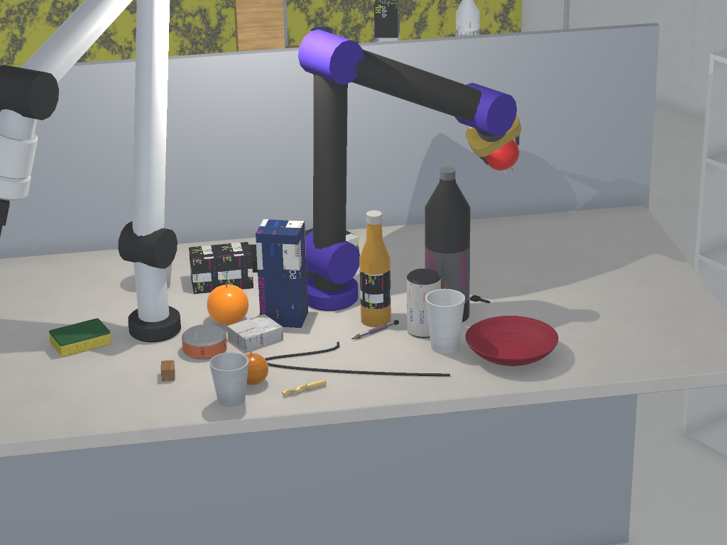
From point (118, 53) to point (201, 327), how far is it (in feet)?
11.122

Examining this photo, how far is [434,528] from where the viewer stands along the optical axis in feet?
13.182

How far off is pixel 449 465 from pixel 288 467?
0.392m

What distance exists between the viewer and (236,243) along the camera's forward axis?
3.395 metres

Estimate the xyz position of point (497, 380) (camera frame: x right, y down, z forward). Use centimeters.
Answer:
(24.7, 19.8, 301.6)

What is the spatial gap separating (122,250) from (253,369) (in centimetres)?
36.6

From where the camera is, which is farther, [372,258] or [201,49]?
[201,49]

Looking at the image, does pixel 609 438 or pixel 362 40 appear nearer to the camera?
pixel 609 438

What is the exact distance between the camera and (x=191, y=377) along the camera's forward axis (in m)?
3.046

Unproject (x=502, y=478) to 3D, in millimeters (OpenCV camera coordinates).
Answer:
(338, 503, 3986)

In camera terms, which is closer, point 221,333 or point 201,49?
point 221,333

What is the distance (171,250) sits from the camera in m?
3.136

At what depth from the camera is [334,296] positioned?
3265 millimetres

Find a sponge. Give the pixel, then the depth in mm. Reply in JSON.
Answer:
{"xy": [79, 337], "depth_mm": 3136}

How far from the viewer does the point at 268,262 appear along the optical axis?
316.4cm

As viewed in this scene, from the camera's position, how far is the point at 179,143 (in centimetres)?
348.5

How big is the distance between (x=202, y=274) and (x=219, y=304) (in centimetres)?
17.0

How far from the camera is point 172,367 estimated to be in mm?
3031
